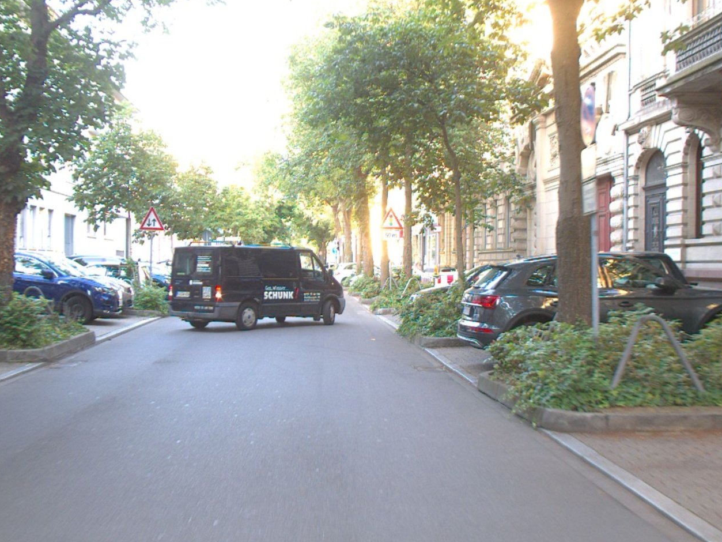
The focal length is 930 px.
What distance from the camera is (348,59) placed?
18284mm

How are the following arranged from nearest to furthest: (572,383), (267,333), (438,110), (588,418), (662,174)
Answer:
1. (588,418)
2. (572,383)
3. (438,110)
4. (267,333)
5. (662,174)

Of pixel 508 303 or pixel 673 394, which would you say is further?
pixel 508 303

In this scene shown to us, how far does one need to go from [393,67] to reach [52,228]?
2520 centimetres

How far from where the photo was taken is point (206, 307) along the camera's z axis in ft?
71.4

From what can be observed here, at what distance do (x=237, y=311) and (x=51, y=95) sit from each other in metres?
7.56

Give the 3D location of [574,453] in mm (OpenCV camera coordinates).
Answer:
(1840, 1498, 8117)

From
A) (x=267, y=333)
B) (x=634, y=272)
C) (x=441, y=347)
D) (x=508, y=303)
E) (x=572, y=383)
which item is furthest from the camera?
(x=267, y=333)

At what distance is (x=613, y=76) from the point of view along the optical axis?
2633 centimetres

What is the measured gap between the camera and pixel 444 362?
15726mm

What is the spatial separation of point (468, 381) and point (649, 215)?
13.6m

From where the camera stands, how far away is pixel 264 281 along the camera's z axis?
73.9ft

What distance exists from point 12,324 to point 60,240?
91.5 ft

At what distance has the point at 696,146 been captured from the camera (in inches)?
862

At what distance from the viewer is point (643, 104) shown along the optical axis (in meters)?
24.5

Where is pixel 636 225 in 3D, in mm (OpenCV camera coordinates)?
(7345, -1164, 25186)

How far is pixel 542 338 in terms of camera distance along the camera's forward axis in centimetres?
1103

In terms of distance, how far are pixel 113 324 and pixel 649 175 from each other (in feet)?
47.4

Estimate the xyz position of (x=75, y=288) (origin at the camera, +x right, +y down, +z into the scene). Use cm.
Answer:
(-694, 39, 2229)

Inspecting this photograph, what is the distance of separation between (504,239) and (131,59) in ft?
85.7

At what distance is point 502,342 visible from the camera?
1166cm

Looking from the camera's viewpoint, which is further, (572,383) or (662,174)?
(662,174)

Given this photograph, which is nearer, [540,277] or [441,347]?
[540,277]
